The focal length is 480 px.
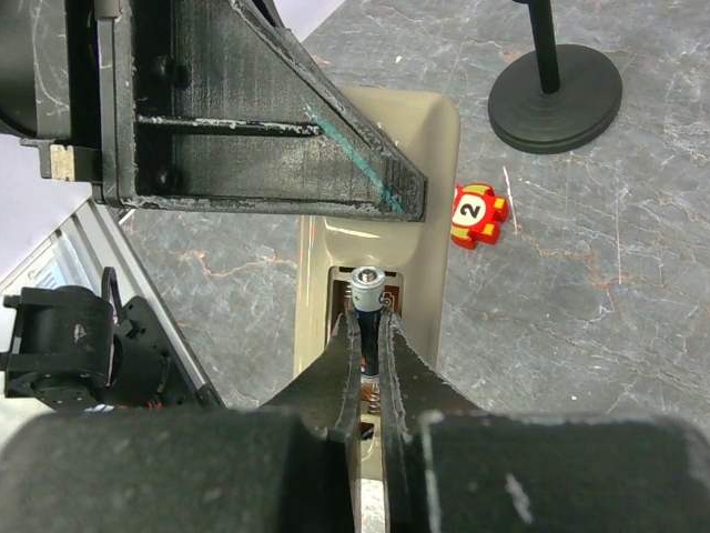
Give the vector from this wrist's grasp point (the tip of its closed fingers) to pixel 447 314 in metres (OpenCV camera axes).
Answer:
(0.071, 0.022, 0.244)

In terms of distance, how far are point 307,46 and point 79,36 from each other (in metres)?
0.532

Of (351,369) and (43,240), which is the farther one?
(43,240)

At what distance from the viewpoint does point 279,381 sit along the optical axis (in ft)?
1.416

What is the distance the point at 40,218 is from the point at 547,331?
64.0 centimetres

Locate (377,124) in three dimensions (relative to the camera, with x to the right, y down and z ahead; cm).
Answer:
(0.7, -4.2, 14.1)

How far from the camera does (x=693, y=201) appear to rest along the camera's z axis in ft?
1.143

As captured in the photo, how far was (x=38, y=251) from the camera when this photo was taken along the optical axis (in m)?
0.660

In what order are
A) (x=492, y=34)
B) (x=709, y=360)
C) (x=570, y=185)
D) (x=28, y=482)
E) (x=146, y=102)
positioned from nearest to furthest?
1. (x=28, y=482)
2. (x=146, y=102)
3. (x=709, y=360)
4. (x=570, y=185)
5. (x=492, y=34)

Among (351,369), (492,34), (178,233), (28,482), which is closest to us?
(28,482)

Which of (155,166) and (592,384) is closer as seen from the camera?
(155,166)

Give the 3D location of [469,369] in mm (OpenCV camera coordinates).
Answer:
(89, 80, 368)

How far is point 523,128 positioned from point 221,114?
0.346 m

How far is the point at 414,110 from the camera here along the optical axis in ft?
0.459

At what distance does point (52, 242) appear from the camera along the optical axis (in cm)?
65.4

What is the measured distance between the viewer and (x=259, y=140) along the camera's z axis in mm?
139

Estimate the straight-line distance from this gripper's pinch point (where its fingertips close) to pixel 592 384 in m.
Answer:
0.250

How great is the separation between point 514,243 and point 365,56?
0.307m

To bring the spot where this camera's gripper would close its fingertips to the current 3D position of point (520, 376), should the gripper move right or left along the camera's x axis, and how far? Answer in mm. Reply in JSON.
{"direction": "right", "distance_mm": 118}

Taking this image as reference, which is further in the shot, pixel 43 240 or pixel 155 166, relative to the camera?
pixel 43 240

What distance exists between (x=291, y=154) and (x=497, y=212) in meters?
0.290

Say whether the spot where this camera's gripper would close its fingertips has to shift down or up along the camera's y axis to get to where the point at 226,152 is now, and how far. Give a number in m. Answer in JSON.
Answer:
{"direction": "up", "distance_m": 0.051}

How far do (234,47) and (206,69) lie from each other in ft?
0.033

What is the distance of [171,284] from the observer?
1.759ft

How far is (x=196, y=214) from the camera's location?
56.7 cm

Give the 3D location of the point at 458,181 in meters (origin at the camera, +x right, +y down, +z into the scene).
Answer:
(0.097, -0.079, 0.440)

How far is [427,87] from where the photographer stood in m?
0.503
